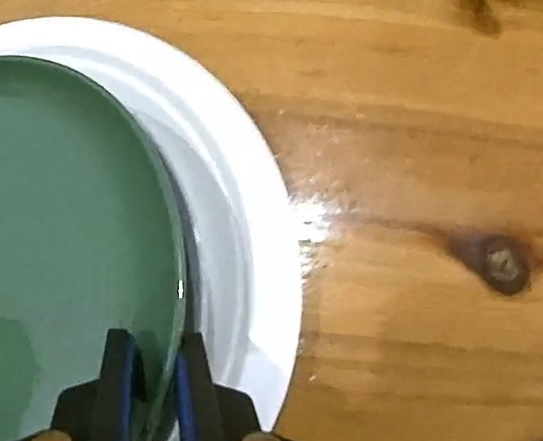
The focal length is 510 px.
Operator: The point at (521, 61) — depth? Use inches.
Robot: Approx. 7.7 in
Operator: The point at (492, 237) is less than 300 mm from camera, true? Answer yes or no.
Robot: Yes
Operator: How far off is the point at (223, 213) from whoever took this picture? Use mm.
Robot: Approx. 162 mm
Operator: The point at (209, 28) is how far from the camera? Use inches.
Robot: Approx. 8.0 in
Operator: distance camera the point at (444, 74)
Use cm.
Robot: Approx. 19.3 cm
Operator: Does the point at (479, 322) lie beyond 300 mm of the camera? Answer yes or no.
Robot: No
